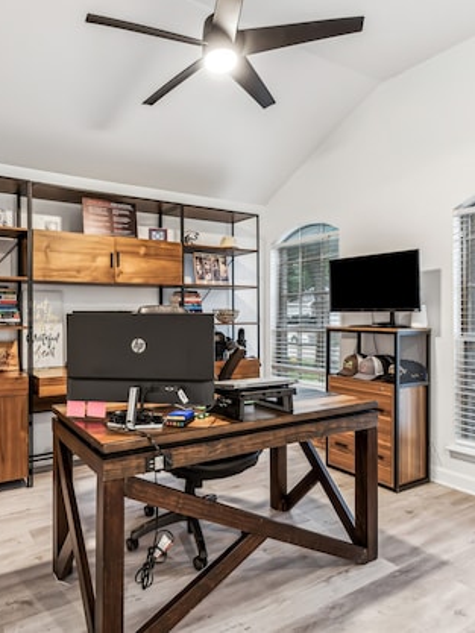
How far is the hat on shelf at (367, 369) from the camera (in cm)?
356.2
